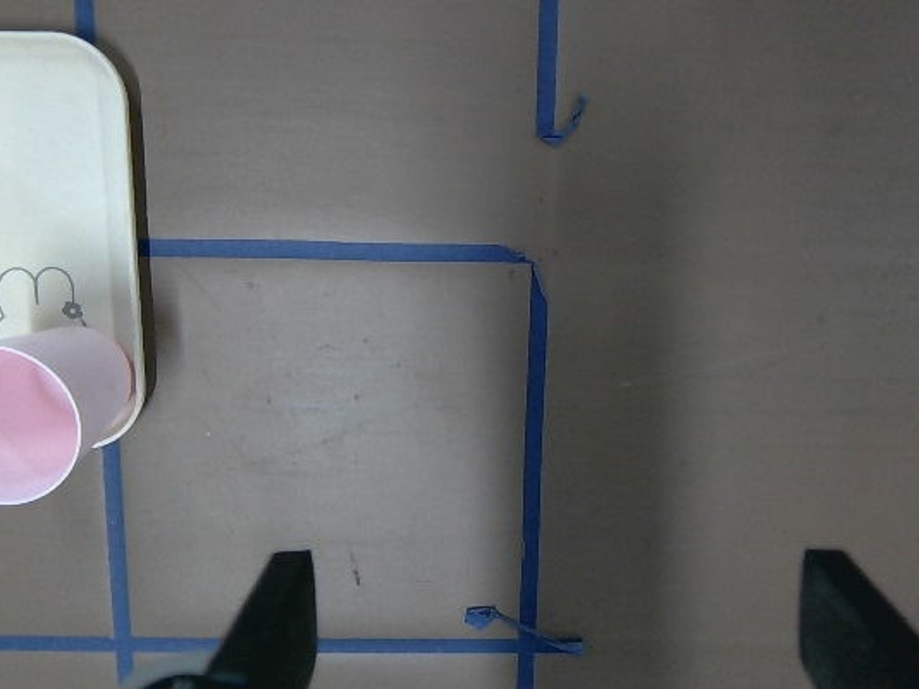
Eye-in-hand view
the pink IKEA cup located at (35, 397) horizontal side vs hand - Left.
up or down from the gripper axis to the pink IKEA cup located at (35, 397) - Down.
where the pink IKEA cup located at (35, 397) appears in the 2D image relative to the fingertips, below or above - Above.
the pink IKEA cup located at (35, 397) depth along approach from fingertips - 273 mm.
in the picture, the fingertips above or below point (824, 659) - Above.
